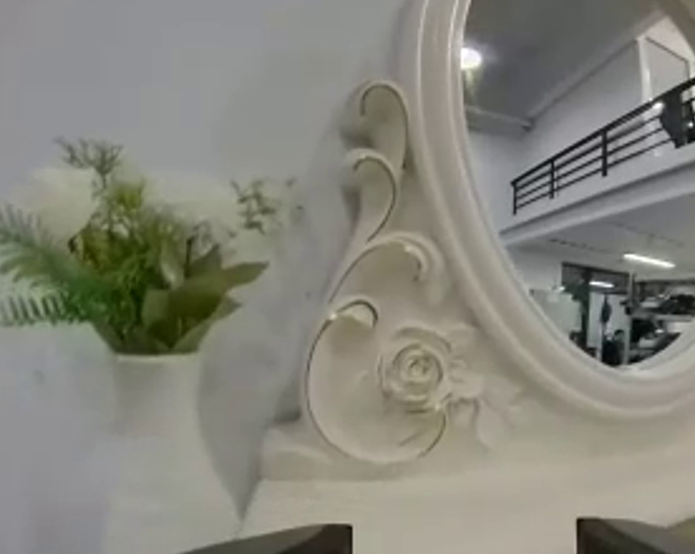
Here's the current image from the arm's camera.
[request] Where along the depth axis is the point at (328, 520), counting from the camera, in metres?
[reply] The point at (328, 520) sits about 0.23 meters away.
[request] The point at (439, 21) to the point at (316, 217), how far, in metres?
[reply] That's roughly 0.21 meters.
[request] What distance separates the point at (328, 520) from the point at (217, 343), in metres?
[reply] Somewhere around 0.17 meters.
